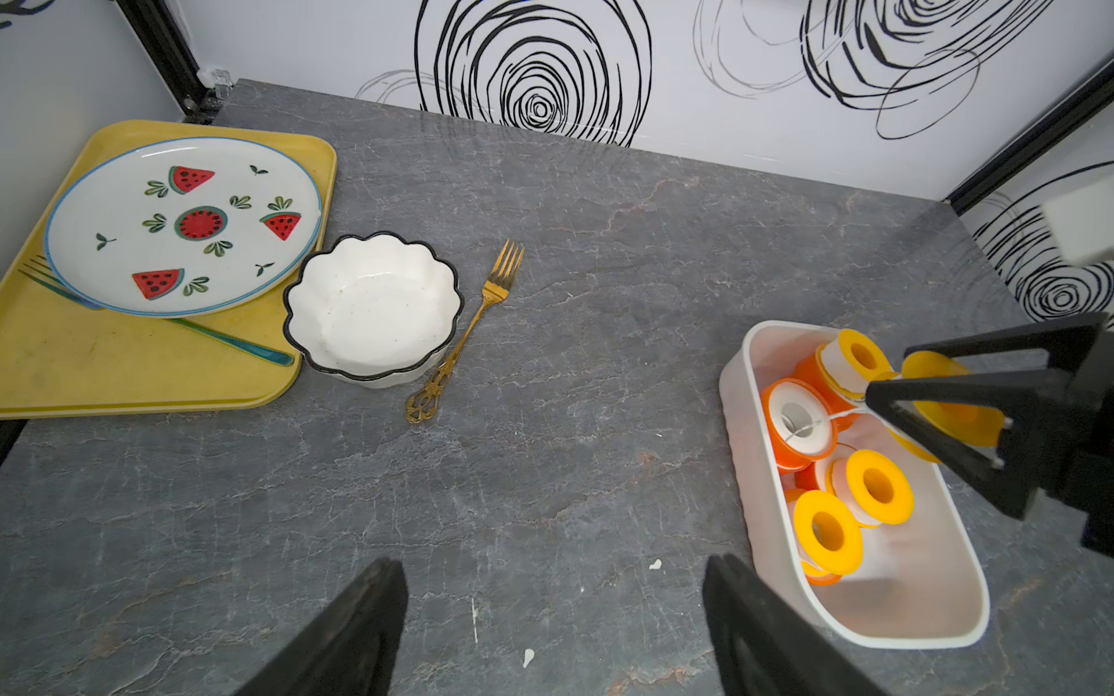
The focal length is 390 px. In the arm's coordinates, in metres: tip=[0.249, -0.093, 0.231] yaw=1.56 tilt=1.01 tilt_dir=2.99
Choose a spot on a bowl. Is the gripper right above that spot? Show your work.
Bowl: pixel (373, 300)
Where the gripper would land: (490, 585)
Error right in the picture ≈ -0.126 m
Error up in the picture ≈ 0.220 m
Picture right, in the arm's axes = (cos(yaw), sin(yaw)) = (cos(1.56), sin(1.56)) = (0.011, 1.000)
Picture up, in the arm's axes = (-sin(yaw), cos(yaw)) = (-1.000, 0.011)
Move = error right · picture right + error up · picture up = -0.126 · (0.011, 1.000) + 0.220 · (-1.000, 0.011) = (-0.221, -0.124) m
New position = tip + move = (0.249, -0.093) + (-0.221, -0.124) = (0.028, -0.217) m
Length of the move = √((-0.221)² + (-0.124)²) = 0.253 m
Lined up (within 0.02 m)? 0.253 ≥ 0.02, so no
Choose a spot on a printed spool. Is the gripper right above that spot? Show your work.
Printed spool: pixel (795, 409)
Where the gripper would land: (490, 585)
Error right in the picture ≈ 0.265 m
Error up in the picture ≈ 0.130 m
Picture right, in the arm's axes = (cos(yaw), sin(yaw)) = (cos(1.56), sin(1.56)) = (0.011, 1.000)
Picture up, in the arm's axes = (-sin(yaw), cos(yaw)) = (-1.000, 0.011)
Move = error right · picture right + error up · picture up = 0.265 · (0.011, 1.000) + 0.130 · (-1.000, 0.011) = (-0.127, 0.266) m
New position = tip + move = (0.249, -0.093) + (-0.127, 0.266) = (0.122, 0.173) m
Length of the move = √((-0.127)² + 0.266²) = 0.295 m
Lined up (within 0.02 m)? 0.295 ≥ 0.02, so no
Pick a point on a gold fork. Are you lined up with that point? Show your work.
Gold fork: pixel (496, 288)
Where the gripper would land: (490, 585)
Error right in the picture ≈ -0.012 m
Error up in the picture ≈ 0.255 m
Picture right, in the arm's axes = (cos(yaw), sin(yaw)) = (cos(1.56), sin(1.56)) = (0.011, 1.000)
Picture up, in the arm's axes = (-sin(yaw), cos(yaw)) = (-1.000, 0.011)
Move = error right · picture right + error up · picture up = -0.012 · (0.011, 1.000) + 0.255 · (-1.000, 0.011) = (-0.255, -0.009) m
New position = tip + move = (0.249, -0.093) + (-0.255, -0.009) = (-0.006, -0.102) m
Length of the move = √((-0.255)² + (-0.009)²) = 0.255 m
Lined up (within 0.02 m)? 0.255 ≥ 0.02, so no
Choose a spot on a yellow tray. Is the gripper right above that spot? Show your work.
Yellow tray: pixel (133, 368)
Where the gripper would land: (490, 585)
Error right in the picture ≈ -0.292 m
Error up in the picture ≈ 0.142 m
Picture right, in the arm's axes = (cos(yaw), sin(yaw)) = (cos(1.56), sin(1.56)) = (0.011, 1.000)
Picture up, in the arm's axes = (-sin(yaw), cos(yaw)) = (-1.000, 0.011)
Move = error right · picture right + error up · picture up = -0.292 · (0.011, 1.000) + 0.142 · (-1.000, 0.011) = (-0.145, -0.290) m
New position = tip + move = (0.249, -0.093) + (-0.145, -0.290) = (0.104, -0.383) m
Length of the move = √((-0.145)² + (-0.290)²) = 0.324 m
Lined up (within 0.02 m)? 0.324 ≥ 0.02, so no
